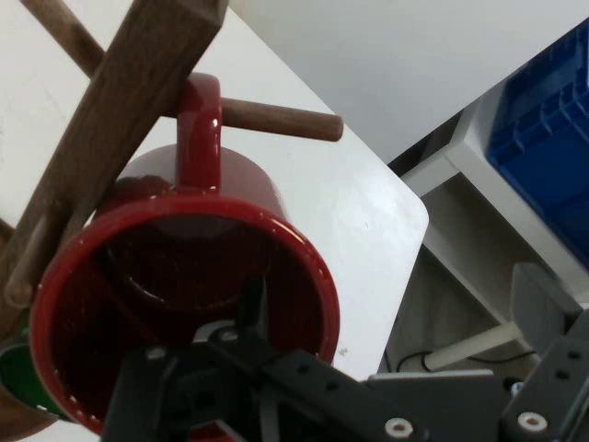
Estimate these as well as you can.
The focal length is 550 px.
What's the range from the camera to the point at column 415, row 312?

About 156.4 cm

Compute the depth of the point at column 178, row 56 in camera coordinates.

About 15.7 cm

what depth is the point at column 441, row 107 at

About 111.0 cm

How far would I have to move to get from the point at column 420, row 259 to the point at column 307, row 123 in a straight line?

About 155.8 cm

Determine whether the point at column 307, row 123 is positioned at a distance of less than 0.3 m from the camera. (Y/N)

Y

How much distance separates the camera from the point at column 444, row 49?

About 101.2 cm

